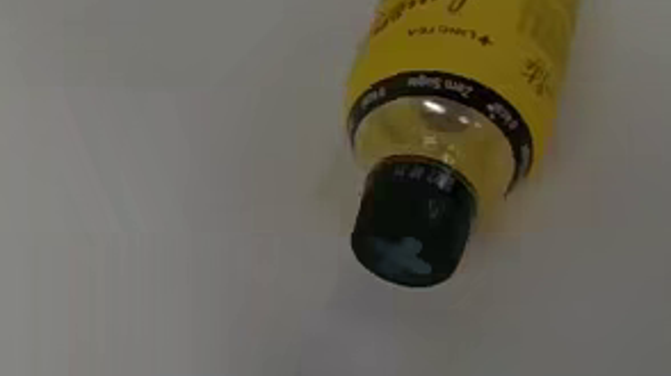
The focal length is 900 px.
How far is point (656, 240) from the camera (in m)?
0.26
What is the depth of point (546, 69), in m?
0.26
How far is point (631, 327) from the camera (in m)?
0.24
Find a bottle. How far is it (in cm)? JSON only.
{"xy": [464, 67], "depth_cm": 24.6}
